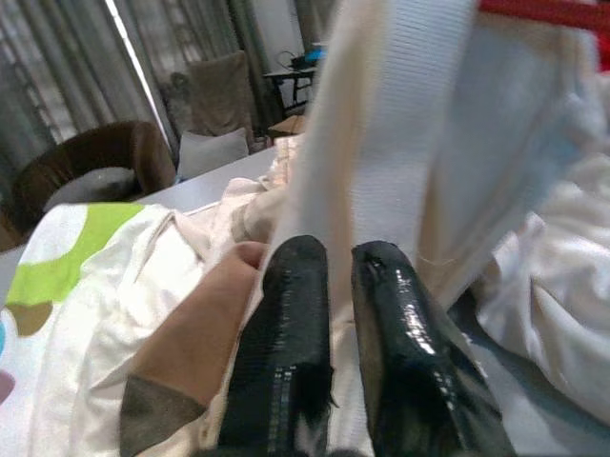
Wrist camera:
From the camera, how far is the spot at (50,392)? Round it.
About 19cm
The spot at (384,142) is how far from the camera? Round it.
About 12cm
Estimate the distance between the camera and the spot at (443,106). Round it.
About 12cm
